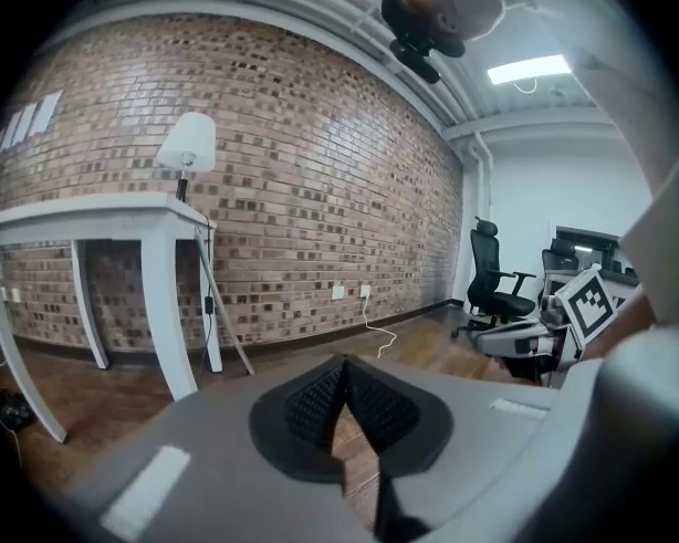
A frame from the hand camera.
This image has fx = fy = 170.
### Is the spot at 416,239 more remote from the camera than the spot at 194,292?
Yes

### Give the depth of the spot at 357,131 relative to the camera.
100.2 cm

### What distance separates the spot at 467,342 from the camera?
121.0 cm

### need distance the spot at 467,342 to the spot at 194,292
201.2 cm

